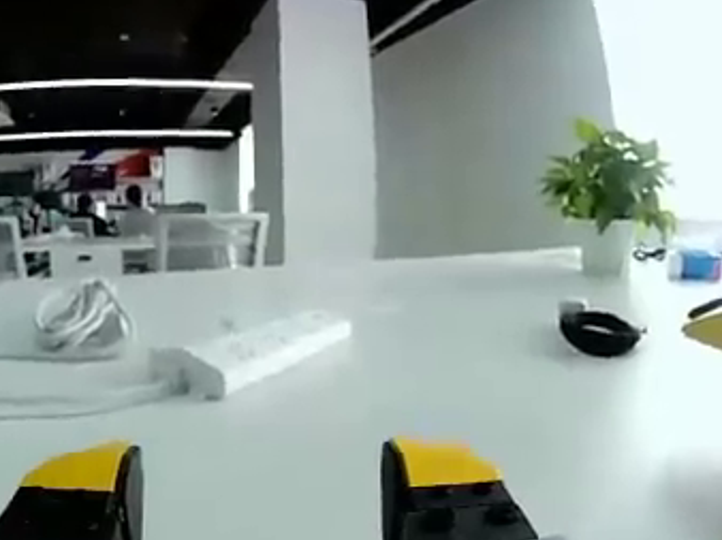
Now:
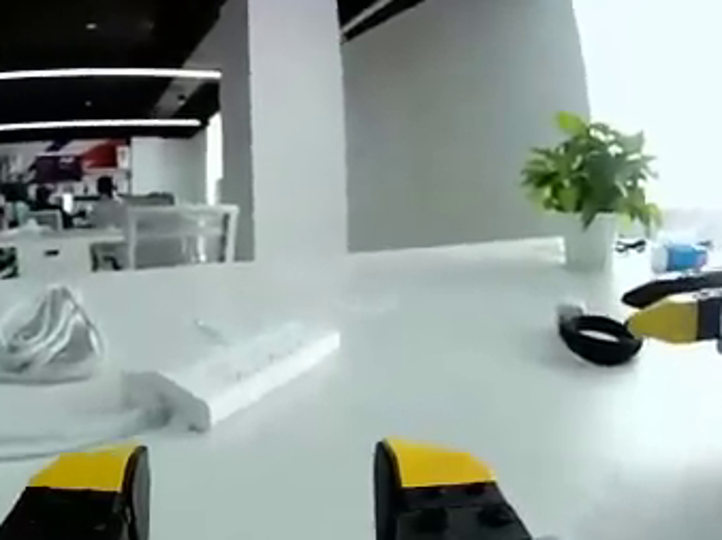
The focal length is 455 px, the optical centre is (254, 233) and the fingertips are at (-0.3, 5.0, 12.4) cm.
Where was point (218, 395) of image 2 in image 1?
[234, 369]
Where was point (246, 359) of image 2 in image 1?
[259, 341]
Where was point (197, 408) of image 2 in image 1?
[214, 380]
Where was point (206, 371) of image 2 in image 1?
[224, 348]
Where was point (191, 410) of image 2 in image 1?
[208, 382]
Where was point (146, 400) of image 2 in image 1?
[169, 373]
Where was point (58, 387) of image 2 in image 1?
[89, 364]
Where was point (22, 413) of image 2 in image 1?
[56, 382]
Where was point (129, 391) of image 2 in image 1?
[155, 366]
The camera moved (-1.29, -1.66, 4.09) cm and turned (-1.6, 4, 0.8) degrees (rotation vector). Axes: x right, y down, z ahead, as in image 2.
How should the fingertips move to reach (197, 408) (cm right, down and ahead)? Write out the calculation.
Match in image 1: (214, 380)
Lens distortion: too large to triangulate
Depth by eye ≈ 28.7 cm
Right of the camera ≈ -3.8 cm
Down from the camera ≈ 11.7 cm
Offset = (right, down, depth) - fingertips = (-3.8, 11.7, 28.7) - (-0.3, 5.0, 12.4) = (-3.5, 6.7, 16.3) cm
Is that point where the fingertips would close? no
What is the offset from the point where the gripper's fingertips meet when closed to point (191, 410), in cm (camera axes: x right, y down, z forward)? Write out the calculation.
Match in image 1: (208, 382)
Lens distortion: too large to triangulate
Depth by eye ≈ 28.9 cm
Right of the camera ≈ -4.3 cm
Down from the camera ≈ 12.0 cm
Offset = (right, down, depth) - fingertips = (-4.3, 12.0, 28.9) - (-0.3, 5.0, 12.4) = (-4.0, 7.0, 16.5) cm
Is that point where the fingertips would close? no
